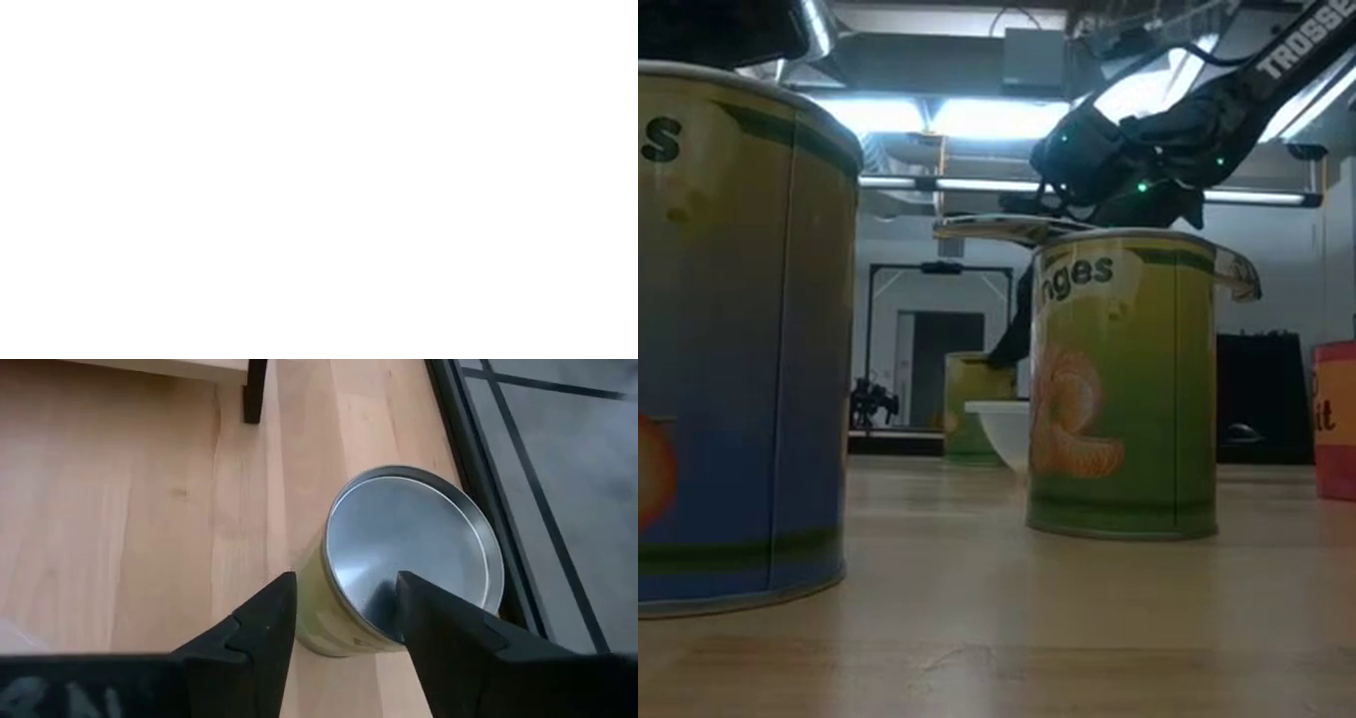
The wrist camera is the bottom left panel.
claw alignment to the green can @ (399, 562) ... Right 0.7 inches and up 0.3 inches
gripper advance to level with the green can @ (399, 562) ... 0.3 inches
